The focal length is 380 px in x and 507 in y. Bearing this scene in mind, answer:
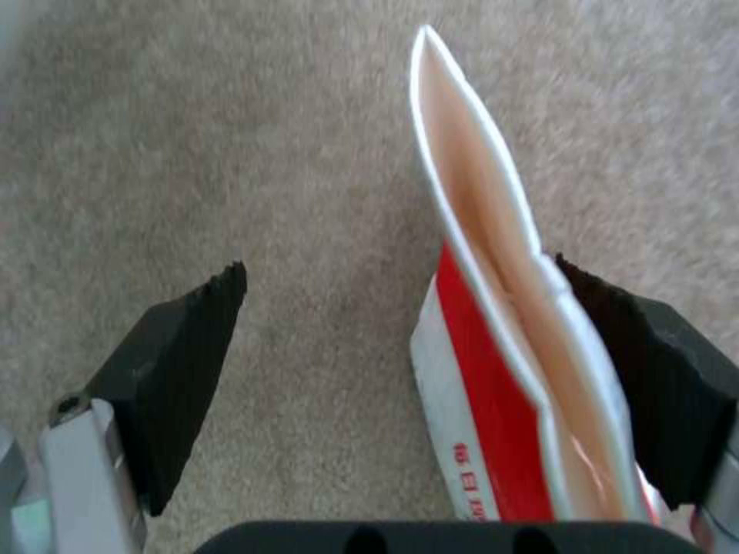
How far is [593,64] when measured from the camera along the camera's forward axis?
0.602ft

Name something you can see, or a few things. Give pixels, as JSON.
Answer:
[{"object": "crushed red-white paper carton", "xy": [500, 362]}]

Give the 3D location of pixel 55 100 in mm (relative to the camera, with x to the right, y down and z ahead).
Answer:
(-179, -74, 211)

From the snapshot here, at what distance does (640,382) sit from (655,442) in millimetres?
10

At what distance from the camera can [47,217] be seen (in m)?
0.196

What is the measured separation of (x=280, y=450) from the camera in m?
0.159

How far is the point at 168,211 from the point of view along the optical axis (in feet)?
0.618

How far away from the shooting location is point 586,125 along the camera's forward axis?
177 mm

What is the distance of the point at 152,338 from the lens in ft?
0.279

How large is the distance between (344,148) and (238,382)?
97 millimetres

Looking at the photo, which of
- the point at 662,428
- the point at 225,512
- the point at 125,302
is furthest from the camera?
the point at 125,302

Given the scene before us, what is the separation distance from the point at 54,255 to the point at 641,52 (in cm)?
30.5

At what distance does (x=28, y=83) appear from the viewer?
0.709 ft

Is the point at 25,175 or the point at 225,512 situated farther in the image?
the point at 25,175

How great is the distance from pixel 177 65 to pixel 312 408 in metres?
0.162

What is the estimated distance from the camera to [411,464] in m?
0.154

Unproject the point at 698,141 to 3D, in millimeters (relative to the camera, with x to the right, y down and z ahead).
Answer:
(150, -46, 170)

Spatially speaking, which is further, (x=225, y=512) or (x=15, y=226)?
(x=15, y=226)
